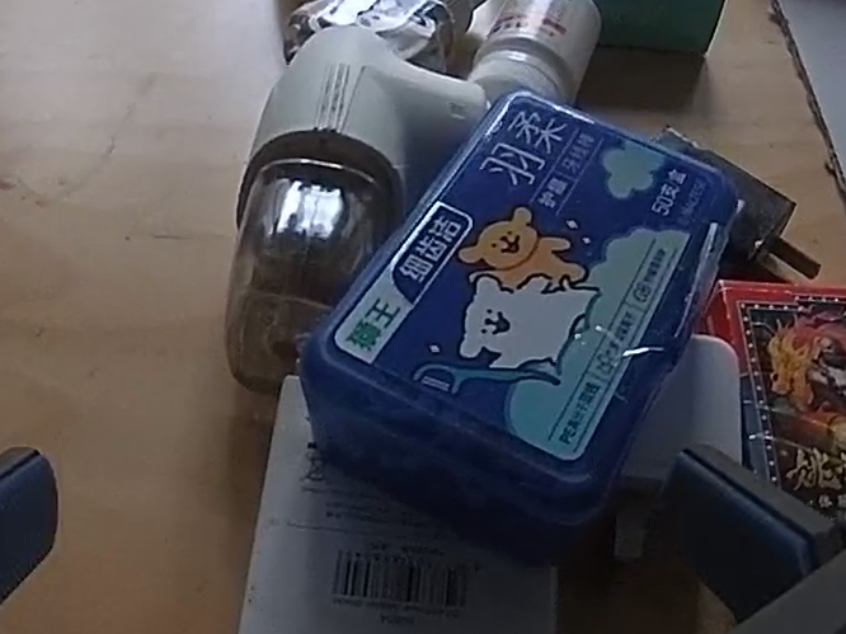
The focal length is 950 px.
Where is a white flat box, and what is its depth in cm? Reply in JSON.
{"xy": [395, 619], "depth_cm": 16.5}
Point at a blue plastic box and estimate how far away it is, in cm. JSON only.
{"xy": [529, 327], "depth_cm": 16.7}
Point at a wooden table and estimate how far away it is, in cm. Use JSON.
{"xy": [14, 187], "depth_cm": 26.5}
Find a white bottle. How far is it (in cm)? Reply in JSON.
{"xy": [535, 34], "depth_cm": 26.9}
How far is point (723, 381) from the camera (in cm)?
20.1
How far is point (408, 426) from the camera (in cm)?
15.9
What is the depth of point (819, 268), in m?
0.259
